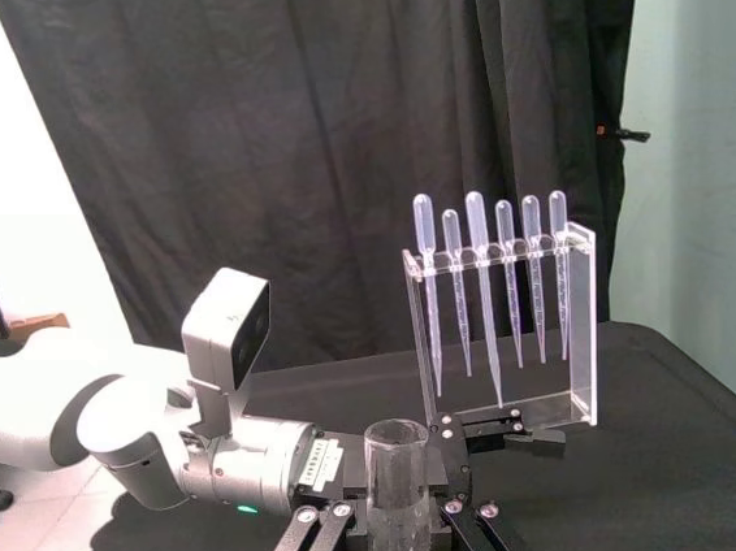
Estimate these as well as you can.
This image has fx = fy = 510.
**Question:** Find the distance between the surface at column 386, row 185 and the camera. Give it in millimetres. Write numbers in words.
**Answer:** one thousand one hundred five millimetres

**Question:** Say the depth of the surface at column 708, row 243. Give it in millimetres. Write numbers in words.
**Answer:** nine hundred eighty-two millimetres

**Question:** How far does the surface at column 174, row 273 sit from the surface at column 386, row 185 in millimetres? Write numbers in words.
**Answer:** six hundred two millimetres

**Question:** Could you figure out which of the surface at column 717, row 85 and the surface at column 359, row 57 is farther away?
**Answer:** the surface at column 359, row 57

**Question:** From the surface at column 717, row 85, how far is the surface at column 708, row 243 in millimetres? Write numbers in words.
**Answer:** two hundred eighty-nine millimetres

**Question:** Find the depth of the surface at column 177, row 303. Give it in millimetres. Write numbers in words.
**Answer:** one thousand three hundred thirty-four millimetres

**Question:** Looking at this photo, what's the depth of the surface at column 174, row 273 in millimetres? Write numbers in words.
**Answer:** one thousand three hundred six millimetres

**Question:** In the actual world, the surface at column 359, row 57 is how far from the surface at column 177, row 303 in millimetres? Write numbers in words.
**Answer:** seven hundred sixty-five millimetres

